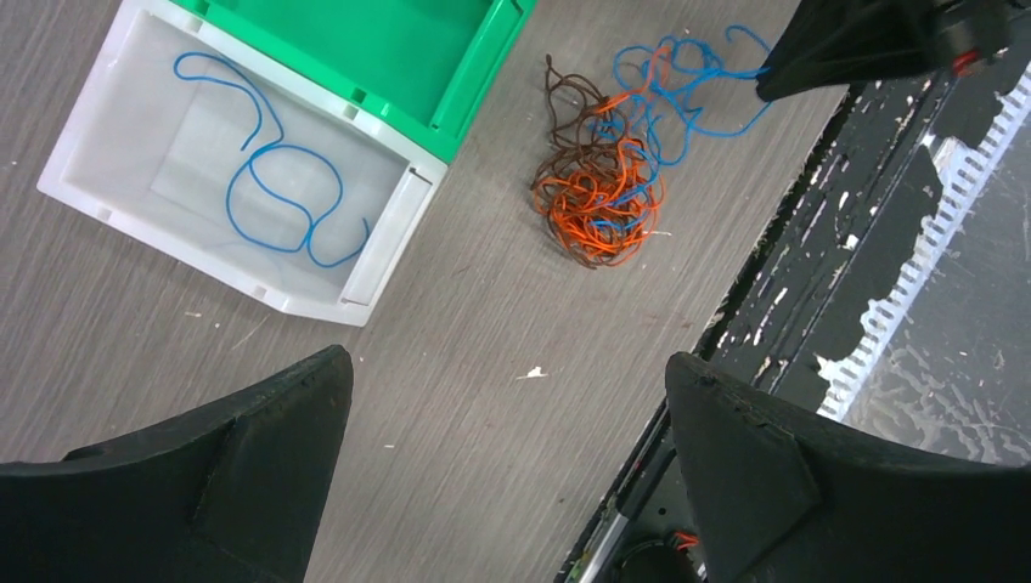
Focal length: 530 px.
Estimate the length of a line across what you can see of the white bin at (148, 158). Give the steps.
Physical size ≈ 11.8 cm
Edge pixels: (192, 265), (291, 72)
Size in pixels = √((291 − 192)² + (265 − 72)²) = 217 px
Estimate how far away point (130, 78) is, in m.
0.28
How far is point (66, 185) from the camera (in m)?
0.27
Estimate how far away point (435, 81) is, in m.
0.36
